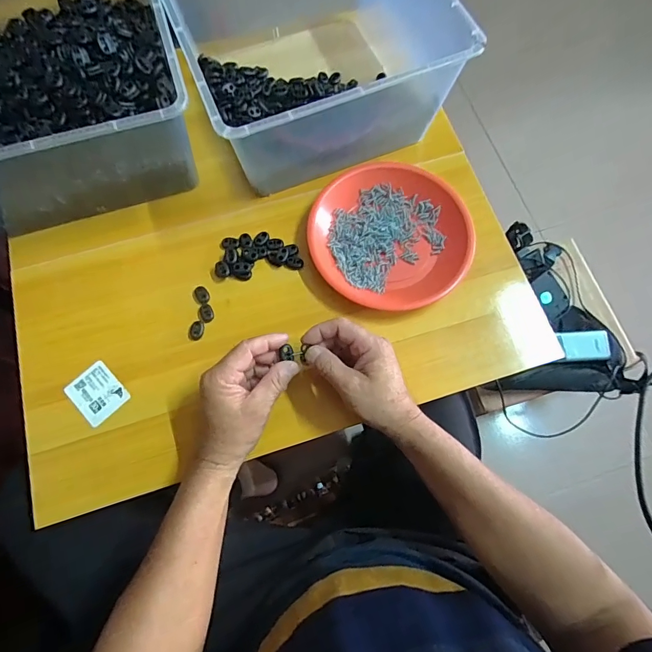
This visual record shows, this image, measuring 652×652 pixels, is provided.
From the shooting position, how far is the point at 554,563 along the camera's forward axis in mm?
339

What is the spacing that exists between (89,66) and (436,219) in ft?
1.45

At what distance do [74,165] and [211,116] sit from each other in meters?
0.18

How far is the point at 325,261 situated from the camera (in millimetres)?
484

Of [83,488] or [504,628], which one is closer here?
[504,628]

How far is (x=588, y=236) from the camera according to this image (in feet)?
4.01

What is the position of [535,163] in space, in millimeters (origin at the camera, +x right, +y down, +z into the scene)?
(665, -517, 1300)

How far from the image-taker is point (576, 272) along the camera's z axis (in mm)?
811

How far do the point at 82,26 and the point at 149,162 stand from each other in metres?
0.18

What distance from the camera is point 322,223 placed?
49.3 cm

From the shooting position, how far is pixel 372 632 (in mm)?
300

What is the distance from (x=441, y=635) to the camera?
0.977 feet

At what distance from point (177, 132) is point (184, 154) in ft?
0.08

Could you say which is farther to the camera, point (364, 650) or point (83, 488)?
point (83, 488)

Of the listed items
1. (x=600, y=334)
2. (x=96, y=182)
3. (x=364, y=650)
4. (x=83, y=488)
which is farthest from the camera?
(x=600, y=334)

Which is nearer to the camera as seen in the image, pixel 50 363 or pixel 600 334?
pixel 50 363

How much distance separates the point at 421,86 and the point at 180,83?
0.886ft

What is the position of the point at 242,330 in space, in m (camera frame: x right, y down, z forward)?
(-0.098, 0.006, 0.481)

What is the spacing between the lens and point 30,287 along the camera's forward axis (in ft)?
1.51

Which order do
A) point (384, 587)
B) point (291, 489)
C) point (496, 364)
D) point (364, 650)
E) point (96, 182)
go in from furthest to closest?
point (291, 489) → point (496, 364) → point (96, 182) → point (384, 587) → point (364, 650)

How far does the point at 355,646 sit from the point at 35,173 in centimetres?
54.0

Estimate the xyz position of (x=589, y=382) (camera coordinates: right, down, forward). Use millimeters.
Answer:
(475, 101, 735)

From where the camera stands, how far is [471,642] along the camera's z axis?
292mm
